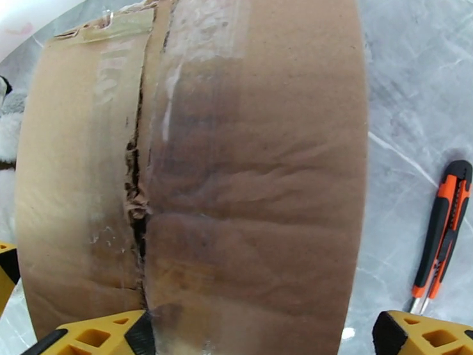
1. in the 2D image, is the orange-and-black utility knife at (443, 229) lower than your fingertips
no
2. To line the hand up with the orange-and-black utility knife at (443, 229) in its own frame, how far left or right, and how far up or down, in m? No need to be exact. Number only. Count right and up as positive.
+0.17, -0.04
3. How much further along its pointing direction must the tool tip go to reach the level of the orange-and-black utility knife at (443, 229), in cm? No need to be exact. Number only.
11
